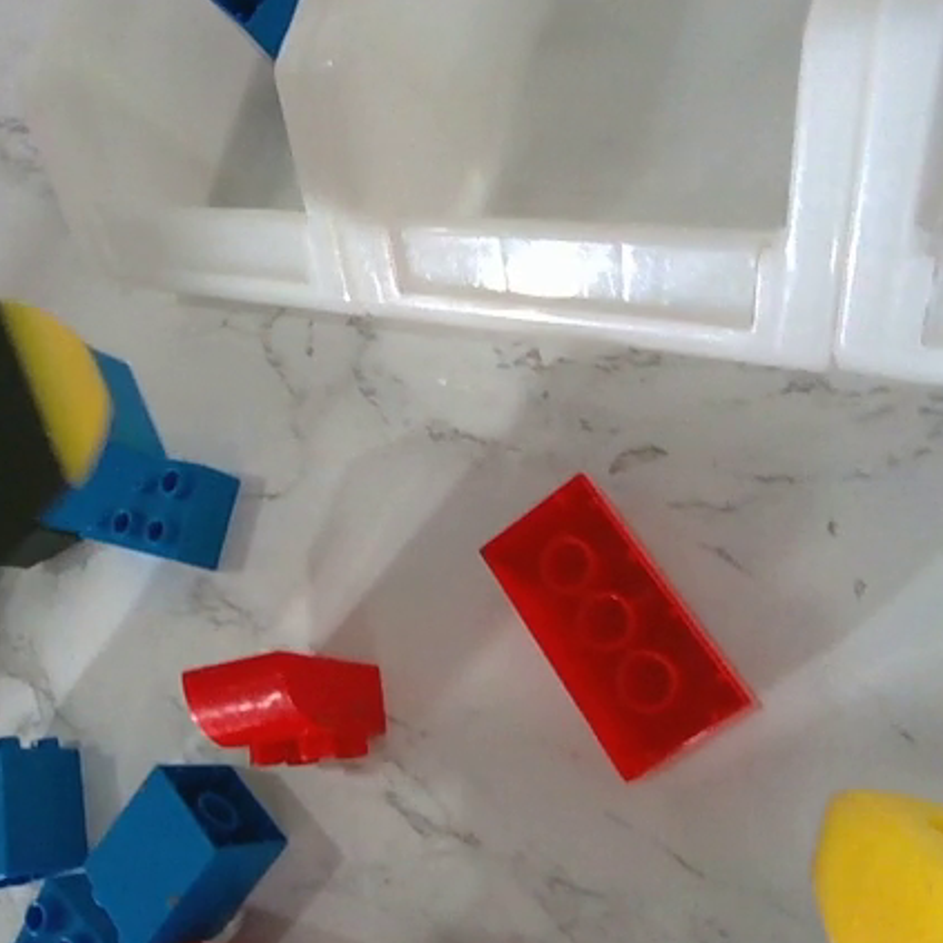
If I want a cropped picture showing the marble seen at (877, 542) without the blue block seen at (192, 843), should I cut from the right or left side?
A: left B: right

A

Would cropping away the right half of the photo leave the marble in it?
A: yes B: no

B

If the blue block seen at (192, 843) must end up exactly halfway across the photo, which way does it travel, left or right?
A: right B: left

A

